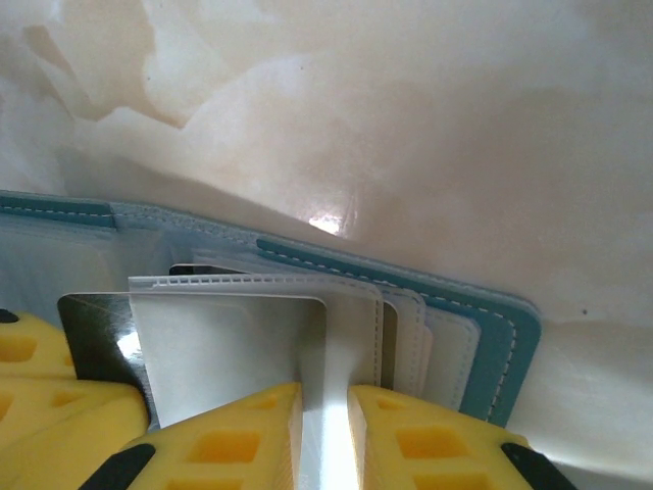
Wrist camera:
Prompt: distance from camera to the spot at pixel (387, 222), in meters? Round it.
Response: Roughly 0.08 m

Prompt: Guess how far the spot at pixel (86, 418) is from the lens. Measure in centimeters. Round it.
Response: Roughly 8 cm

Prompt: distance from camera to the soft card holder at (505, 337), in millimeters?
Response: Roughly 74 mm

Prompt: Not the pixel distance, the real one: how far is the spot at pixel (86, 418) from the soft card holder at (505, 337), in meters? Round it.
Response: Roughly 0.08 m

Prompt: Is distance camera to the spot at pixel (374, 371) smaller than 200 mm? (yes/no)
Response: Yes

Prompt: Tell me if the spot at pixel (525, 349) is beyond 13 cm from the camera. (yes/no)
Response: No

